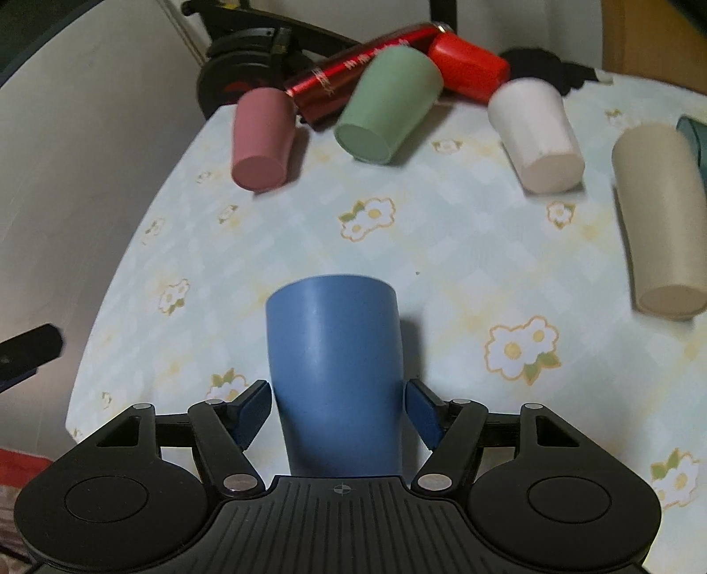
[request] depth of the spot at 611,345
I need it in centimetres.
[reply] 14.5 centimetres.
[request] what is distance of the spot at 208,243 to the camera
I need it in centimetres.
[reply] 31.1 centimetres.
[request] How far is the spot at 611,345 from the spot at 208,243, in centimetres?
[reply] 34.9 centimetres.
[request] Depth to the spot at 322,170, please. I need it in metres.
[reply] 0.292 metres.
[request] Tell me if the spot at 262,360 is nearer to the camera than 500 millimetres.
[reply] Yes.
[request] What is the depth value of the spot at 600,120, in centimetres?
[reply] 20.3 centimetres.
